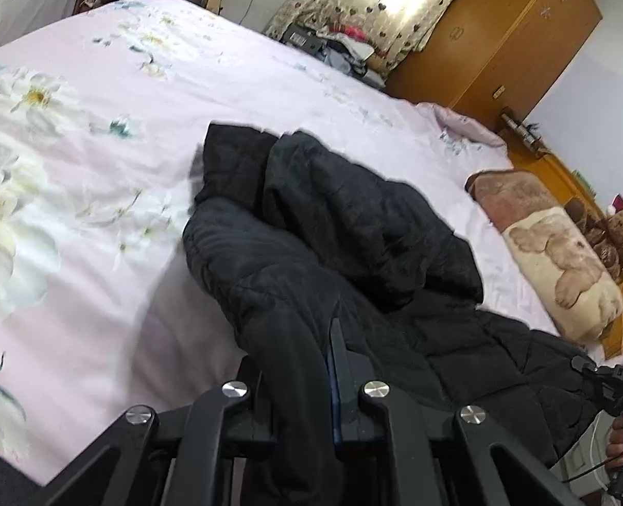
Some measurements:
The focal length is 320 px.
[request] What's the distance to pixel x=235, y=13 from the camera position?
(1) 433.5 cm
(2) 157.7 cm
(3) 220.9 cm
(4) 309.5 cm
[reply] 2
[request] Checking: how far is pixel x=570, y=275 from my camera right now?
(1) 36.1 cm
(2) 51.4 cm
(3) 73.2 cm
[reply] 3
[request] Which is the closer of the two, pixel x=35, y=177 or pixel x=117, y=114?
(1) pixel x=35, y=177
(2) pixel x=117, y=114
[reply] 1
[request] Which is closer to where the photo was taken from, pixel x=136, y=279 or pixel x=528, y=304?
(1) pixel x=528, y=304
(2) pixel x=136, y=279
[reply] 2
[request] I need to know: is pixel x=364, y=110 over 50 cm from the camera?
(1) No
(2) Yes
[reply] 2
